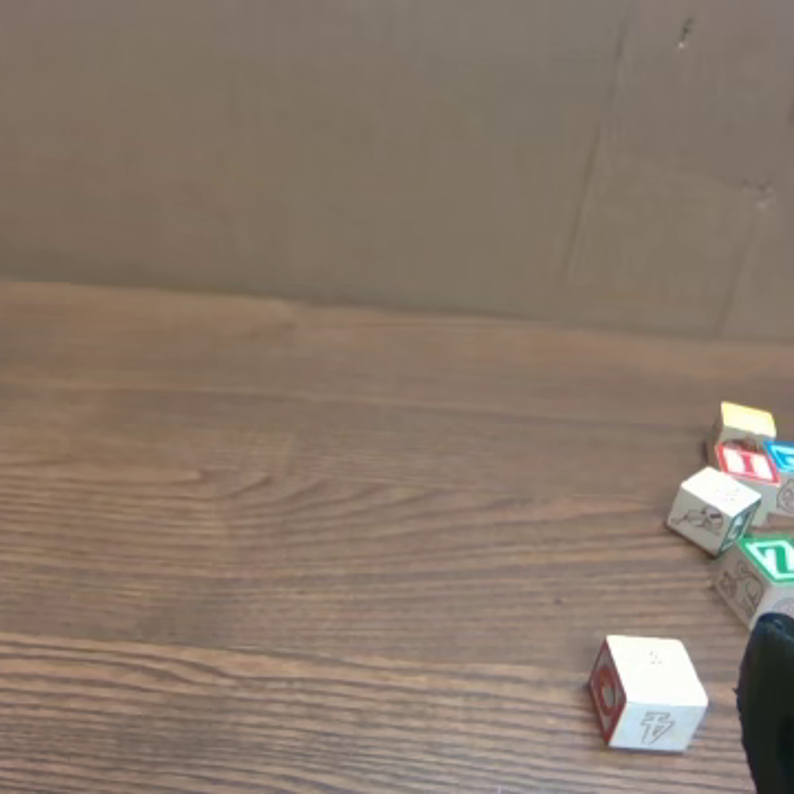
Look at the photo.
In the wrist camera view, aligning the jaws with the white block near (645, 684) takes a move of 10.6 cm right and 13.6 cm down.
